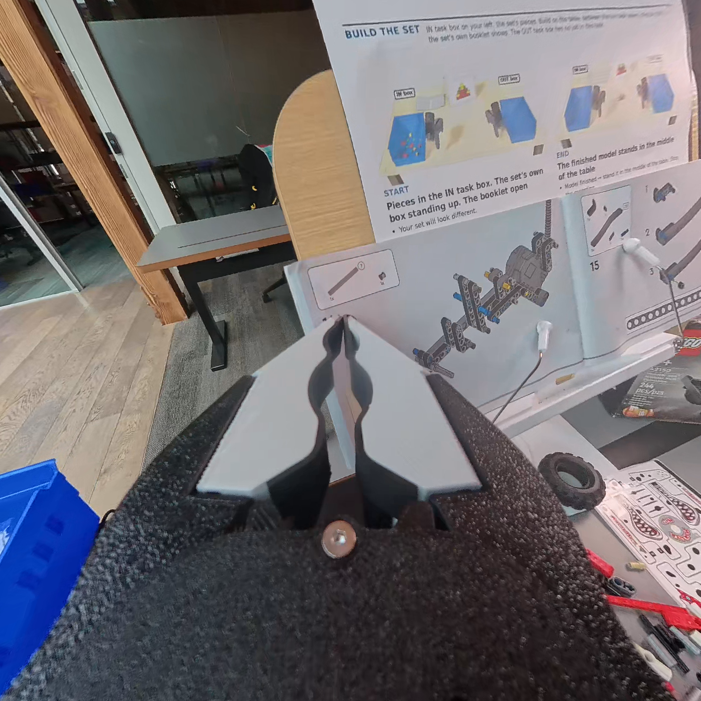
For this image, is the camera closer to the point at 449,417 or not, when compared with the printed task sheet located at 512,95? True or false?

True

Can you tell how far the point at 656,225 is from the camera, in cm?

Close to 23.0 cm.

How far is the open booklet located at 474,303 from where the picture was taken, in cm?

19.2 cm from the camera.

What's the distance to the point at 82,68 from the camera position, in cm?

About 224.4 cm.

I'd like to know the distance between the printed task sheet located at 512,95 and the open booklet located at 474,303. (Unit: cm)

Roughly 13.0 cm.

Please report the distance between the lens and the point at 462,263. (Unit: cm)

Roughly 18.7 cm from the viewpoint.

